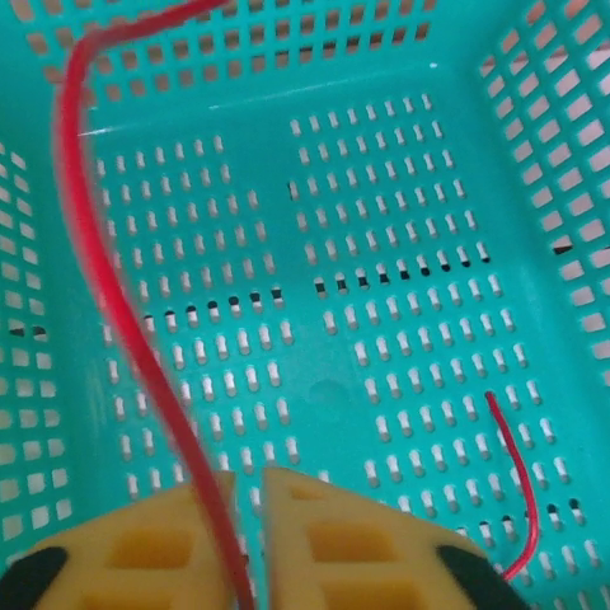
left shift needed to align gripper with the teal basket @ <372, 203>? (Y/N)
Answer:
N
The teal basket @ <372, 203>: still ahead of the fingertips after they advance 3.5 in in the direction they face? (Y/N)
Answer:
Y
